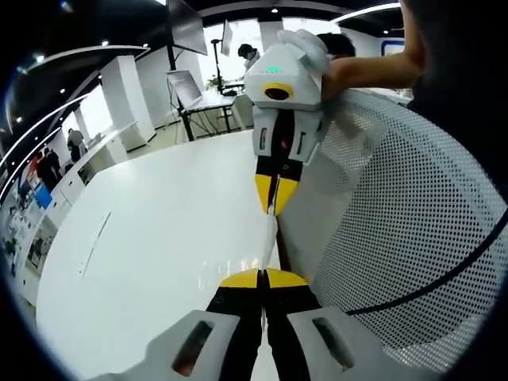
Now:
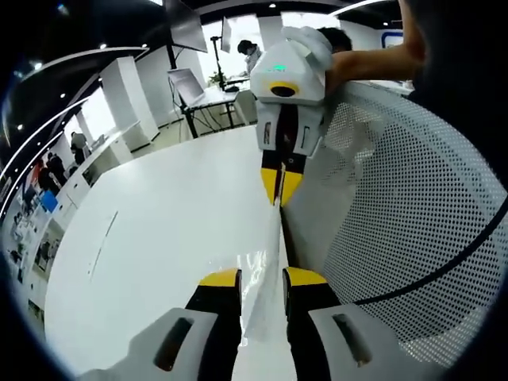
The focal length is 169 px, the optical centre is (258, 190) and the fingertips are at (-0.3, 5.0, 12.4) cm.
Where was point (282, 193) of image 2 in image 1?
[276, 200]
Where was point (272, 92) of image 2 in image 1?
[266, 94]
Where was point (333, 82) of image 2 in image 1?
[331, 88]
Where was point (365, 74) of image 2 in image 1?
[364, 81]
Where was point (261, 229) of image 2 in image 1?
[254, 236]
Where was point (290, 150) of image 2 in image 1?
[285, 156]
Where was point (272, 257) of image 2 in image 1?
[265, 265]
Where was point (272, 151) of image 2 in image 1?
[267, 157]
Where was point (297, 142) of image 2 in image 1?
[293, 148]
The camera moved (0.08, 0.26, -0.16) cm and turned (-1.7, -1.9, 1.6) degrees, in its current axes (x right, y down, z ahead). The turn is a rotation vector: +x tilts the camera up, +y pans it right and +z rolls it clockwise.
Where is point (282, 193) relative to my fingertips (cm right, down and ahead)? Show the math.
In image 1: (276, 200)
Lens distortion: small
With the camera's turn undone = (276, 200) rotated by (1.7, 1.9, -1.6) degrees = (282, 194)
Disparity in y = 194 - 193 = 1 px, too small to triangulate
Depth by eye ~ 20.0 cm
Right of the camera = (x - centre x) * depth / focal length = (282 - 258) * 20.0 / 169 = 2.8 cm
Down from the camera = (y - centre y) * depth / focal length = (193 - 190) * 20.0 / 169 = 0.4 cm
From the fingertips = (right, down, depth) - fingertips = (2.8, 0.4, 20.0) - (-0.3, 5.0, 12.4) = (3.1, -4.6, 7.6) cm
Would the fingertips close on that exact spot? no
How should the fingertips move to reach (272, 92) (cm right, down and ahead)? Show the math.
In image 1: (266, 94)
Lens distortion: too large to triangulate
Depth by eye ~ 13.5 cm
Right of the camera ~ 1.3 cm
Down from the camera ~ -9.0 cm
From the fingertips = (right, down, depth) - fingertips = (1.3, -9.0, 13.5) - (-0.3, 5.0, 12.4) = (1.6, -14.0, 1.1) cm
Would the fingertips close on that exact spot? no
